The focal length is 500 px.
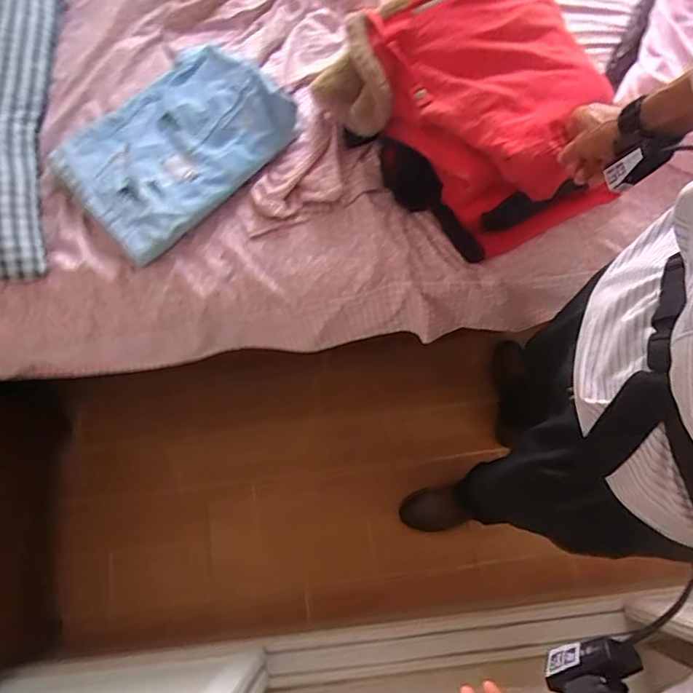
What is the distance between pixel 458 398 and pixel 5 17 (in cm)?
117.6

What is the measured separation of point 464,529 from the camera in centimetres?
119.0

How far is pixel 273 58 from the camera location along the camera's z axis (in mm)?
872

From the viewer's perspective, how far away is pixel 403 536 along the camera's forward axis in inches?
46.57

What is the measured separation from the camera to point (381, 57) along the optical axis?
2.341 feet

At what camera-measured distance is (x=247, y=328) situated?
0.850 meters

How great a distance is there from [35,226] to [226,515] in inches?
29.98

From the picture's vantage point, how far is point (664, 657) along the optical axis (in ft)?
3.145

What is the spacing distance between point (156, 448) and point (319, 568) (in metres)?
0.484

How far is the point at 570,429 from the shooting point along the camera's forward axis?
1.635 feet

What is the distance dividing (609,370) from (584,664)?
0.740ft

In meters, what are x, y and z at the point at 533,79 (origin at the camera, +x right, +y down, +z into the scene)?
(0.261, -0.371, 0.698)

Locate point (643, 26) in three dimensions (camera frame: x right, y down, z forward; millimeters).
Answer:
(504, -544, 854)

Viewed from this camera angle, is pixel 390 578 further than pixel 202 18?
Yes

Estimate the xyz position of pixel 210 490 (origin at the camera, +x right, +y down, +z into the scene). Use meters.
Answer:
(-0.332, 0.352, 1.223)

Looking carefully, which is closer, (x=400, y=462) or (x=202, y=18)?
(x=202, y=18)

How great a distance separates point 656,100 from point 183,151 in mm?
652

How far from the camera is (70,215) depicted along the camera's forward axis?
782 mm

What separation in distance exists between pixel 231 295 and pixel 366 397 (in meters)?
0.607

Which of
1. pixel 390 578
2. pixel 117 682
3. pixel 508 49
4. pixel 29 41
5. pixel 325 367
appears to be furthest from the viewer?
pixel 325 367

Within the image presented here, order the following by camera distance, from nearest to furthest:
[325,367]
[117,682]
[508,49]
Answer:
[508,49] → [117,682] → [325,367]

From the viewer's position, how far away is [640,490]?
1.229ft

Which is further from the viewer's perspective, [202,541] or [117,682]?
[202,541]
